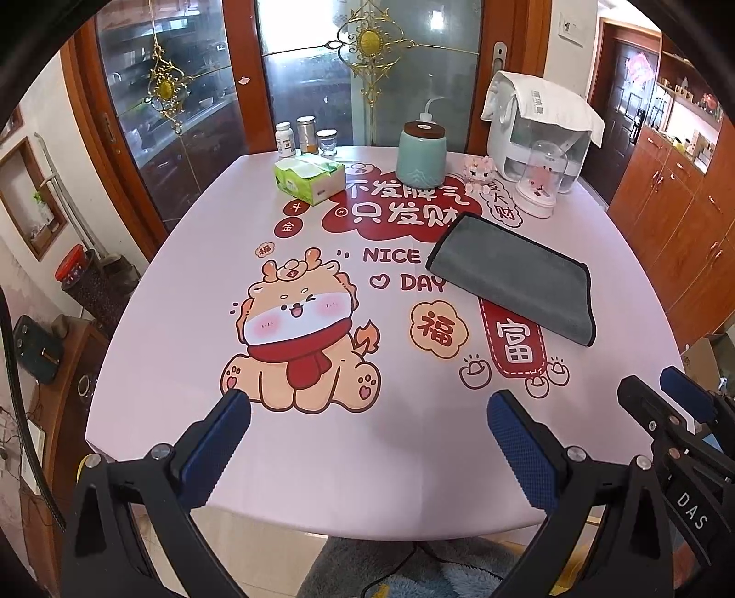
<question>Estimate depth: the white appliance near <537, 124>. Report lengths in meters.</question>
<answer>About 0.474 m.</answer>
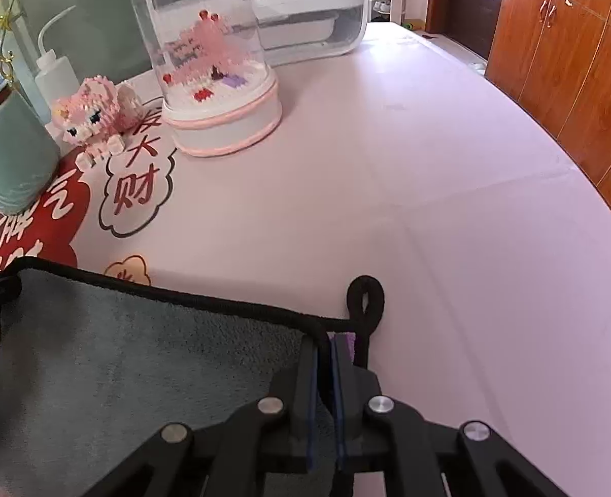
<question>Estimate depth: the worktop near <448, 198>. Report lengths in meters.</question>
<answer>About 0.201 m.</answer>
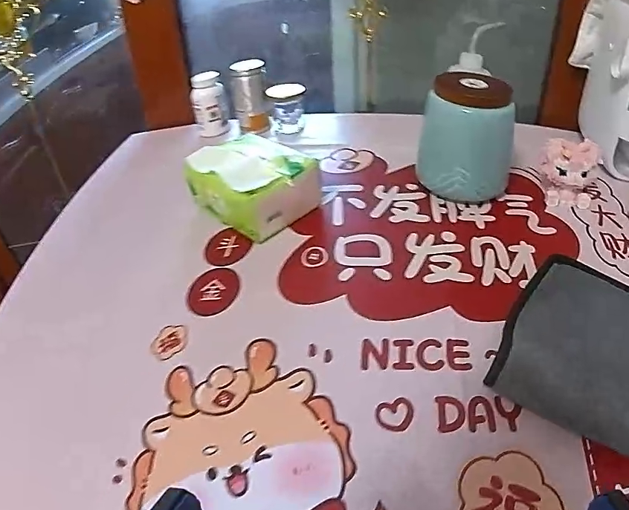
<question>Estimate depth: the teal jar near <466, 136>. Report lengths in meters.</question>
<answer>About 0.464 m.</answer>
